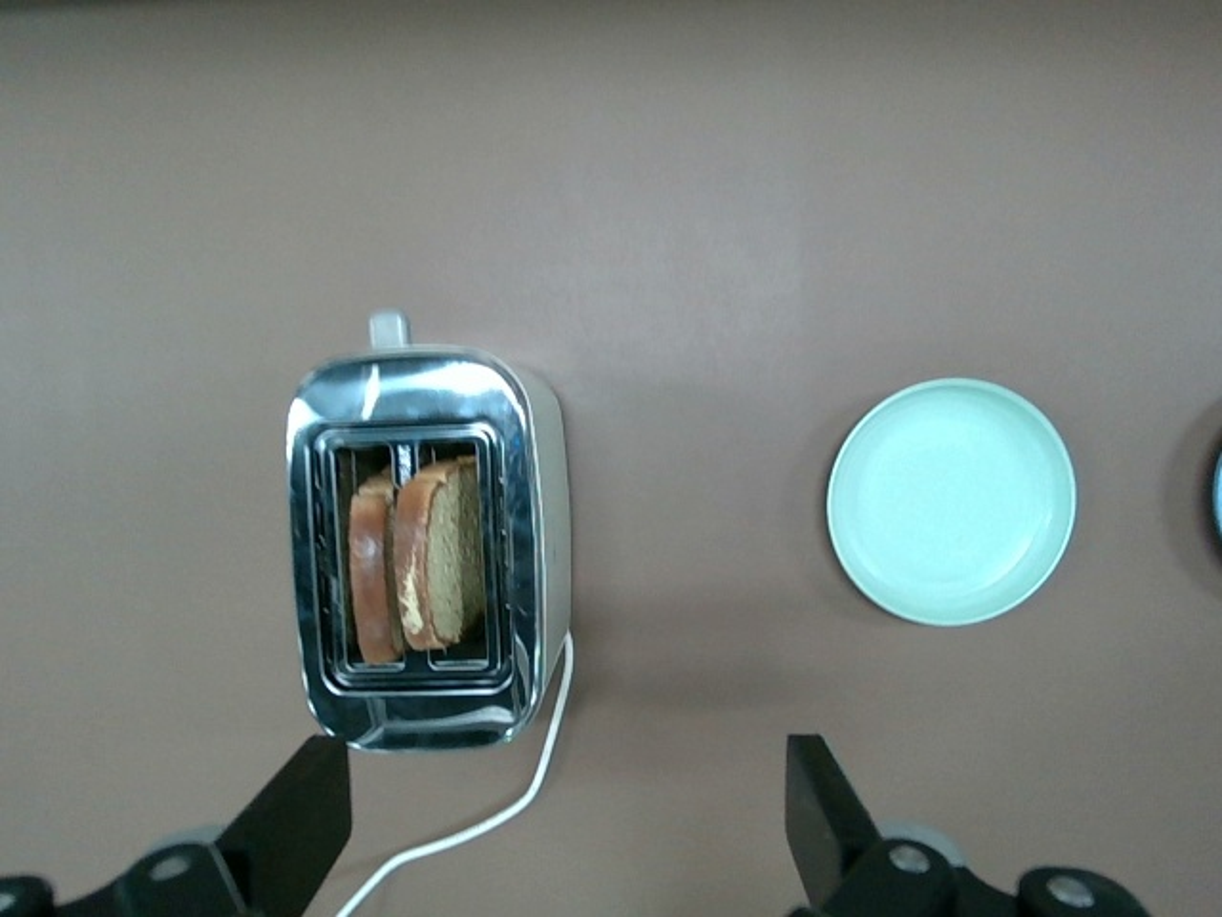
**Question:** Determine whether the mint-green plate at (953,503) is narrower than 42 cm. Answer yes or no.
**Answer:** yes

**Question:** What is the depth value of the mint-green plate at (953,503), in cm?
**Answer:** Approximately 60.8 cm.

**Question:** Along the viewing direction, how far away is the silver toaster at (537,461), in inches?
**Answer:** Estimated at 18.0 in.

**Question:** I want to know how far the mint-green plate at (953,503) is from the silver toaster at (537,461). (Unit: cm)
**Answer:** It comes to 36.1 cm.

